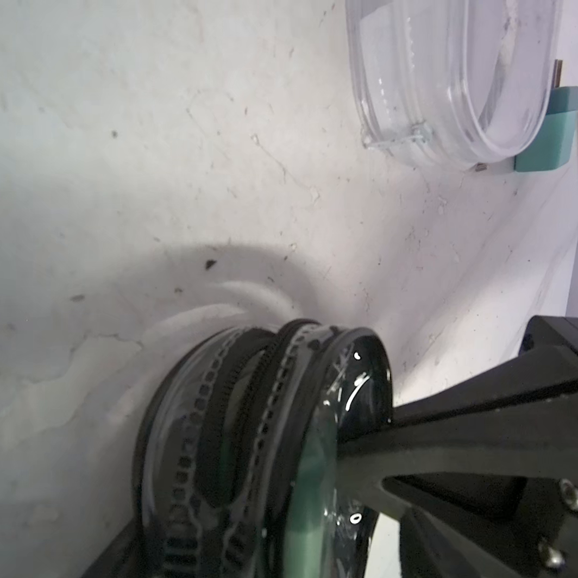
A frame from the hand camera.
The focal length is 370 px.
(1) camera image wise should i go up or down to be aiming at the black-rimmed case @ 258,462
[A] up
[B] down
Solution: A
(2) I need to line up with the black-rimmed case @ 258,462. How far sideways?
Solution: 0.6 cm to the left.
